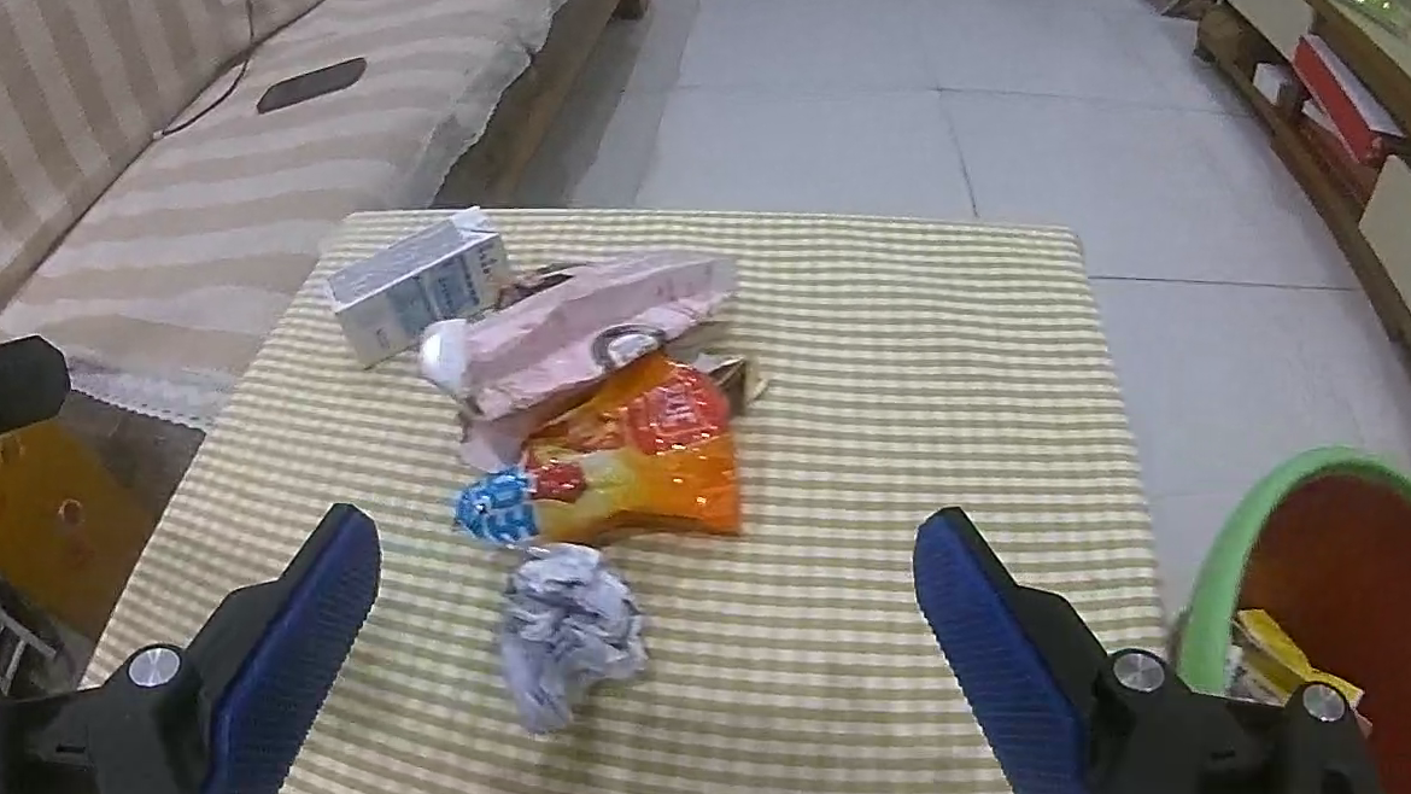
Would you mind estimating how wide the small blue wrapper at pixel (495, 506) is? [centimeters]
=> It's about 3.3 centimeters across.
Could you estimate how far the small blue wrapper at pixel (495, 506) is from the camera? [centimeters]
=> Depth: 28.8 centimeters.
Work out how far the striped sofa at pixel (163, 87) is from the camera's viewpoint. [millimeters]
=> I'd estimate 976 millimeters.
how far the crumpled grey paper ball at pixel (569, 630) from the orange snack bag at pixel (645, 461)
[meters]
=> Somewhere around 0.087 meters.
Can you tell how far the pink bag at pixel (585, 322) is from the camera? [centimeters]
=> The depth is 33.2 centimeters.
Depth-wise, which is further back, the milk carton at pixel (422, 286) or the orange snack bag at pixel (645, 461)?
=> The milk carton is further.
